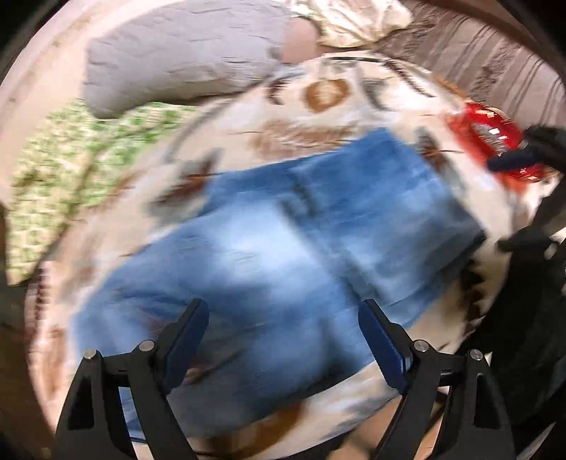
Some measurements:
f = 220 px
How far away from the viewer does point (393, 164) sit, in cm? Leave out the unit. -> 20.2
What's the camera's distance to point (327, 288), in cm? Leave out the unit. -> 16.7
Depth reading at point (335, 62), in cm? Leave out the unit. -> 44.7
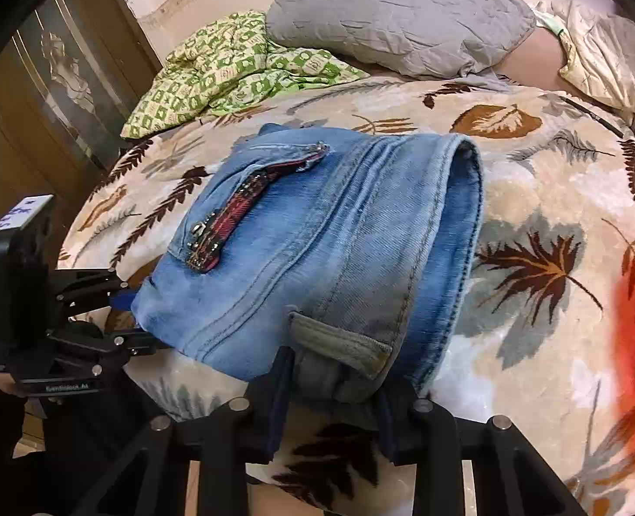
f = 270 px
How far away from the viewer does point (466, 416) sit, in cm? Leave out the unit. -> 11.4
What's the camera's distance to point (231, 258), in cm? Leave out the unit. -> 15.0
Depth reading at point (326, 134), in cm? Leave out the unit. -> 18.5
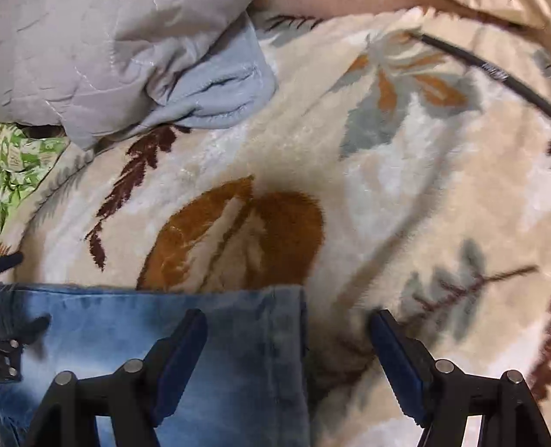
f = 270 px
How far away from the viewer does point (390, 284) sit, in cm? Leave out the unit. -> 12.1
What's the camera's distance to point (115, 200), in cm? Leave out the unit. -> 19.1
Depth reading at point (244, 75), in cm? Leave out the unit. -> 19.1
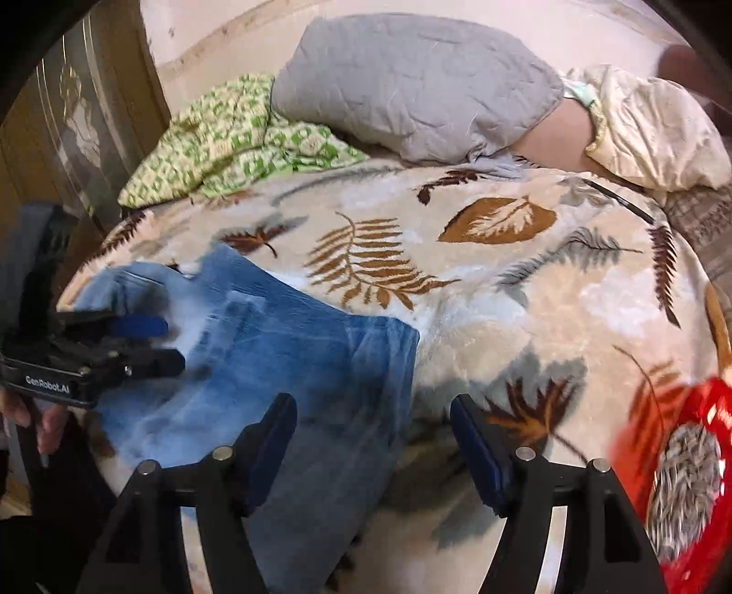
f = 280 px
How far away from the viewer does point (305, 363) sit, in cm? Leave out the unit. -> 17.2
What's the camera's distance to point (356, 286), in cm? Leave out the unit. -> 25.8
Depth reading at point (410, 296), in cm? Leave out the unit. -> 23.7
